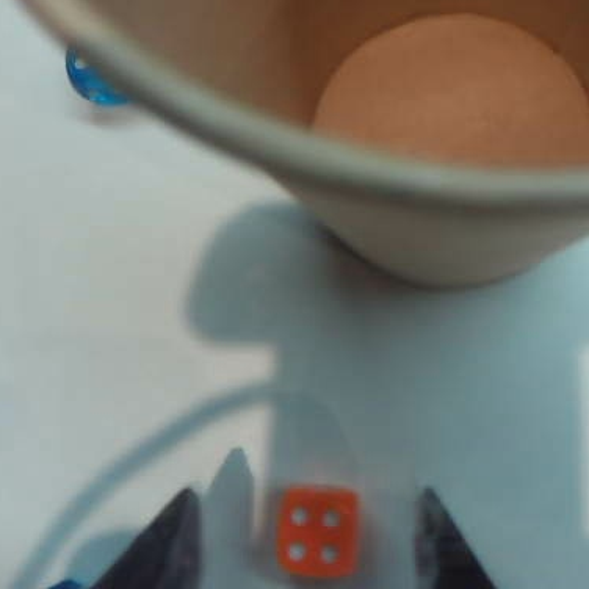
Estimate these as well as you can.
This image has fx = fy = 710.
Of the orange die and the paper cup, which is nearer to your fingertips? orange die
